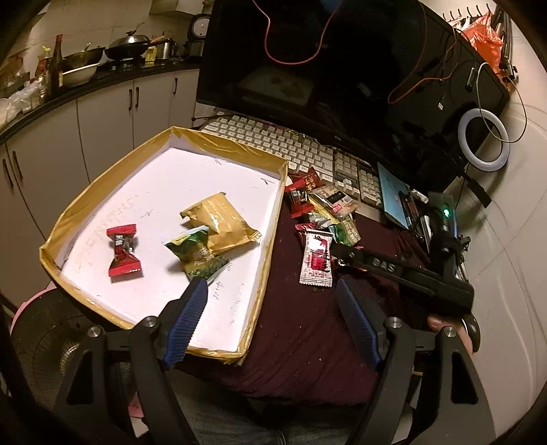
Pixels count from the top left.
What is the distance between the camera and the white keyboard located at 274,144?
=> Depth: 40.1 centimetres.
What depth does the camera see the shallow gold-rimmed tray located at 226,145 at?
=> The depth is 34.0 centimetres.
I need to know which of the white-and-red sachet located at 316,258 and the dark monitor located at 325,68 is farther from the camera.
=> The dark monitor is farther.
I want the one farther from the camera, the gold packet located at 219,223 or the green packet located at 197,257.
=> I'd go with the gold packet.
The red candy located at 124,251 — depth?
=> It's 16.5 centimetres away.
